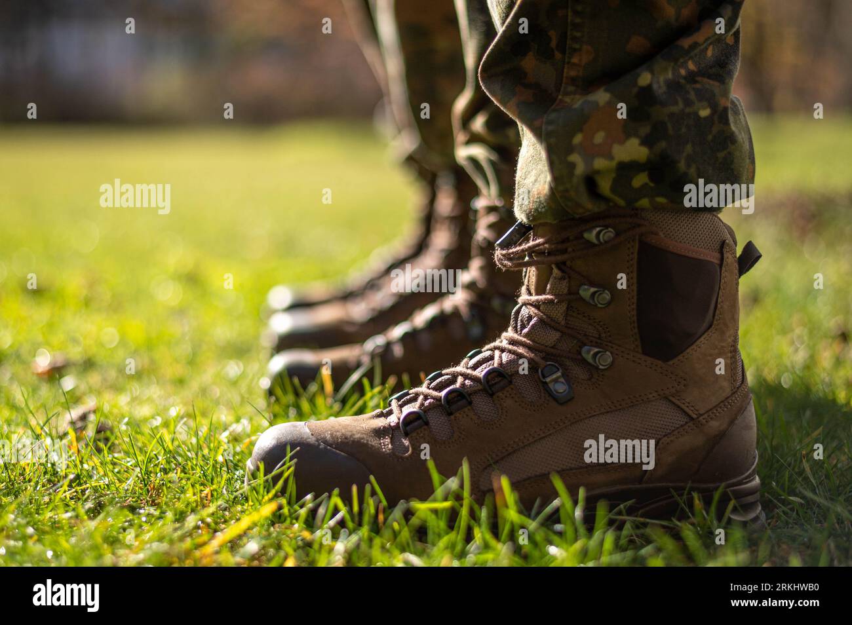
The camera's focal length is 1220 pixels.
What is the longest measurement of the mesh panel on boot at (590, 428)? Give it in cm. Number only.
12.6
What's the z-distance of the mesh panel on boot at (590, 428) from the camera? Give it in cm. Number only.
73.6
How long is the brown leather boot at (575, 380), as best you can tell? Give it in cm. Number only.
30.6
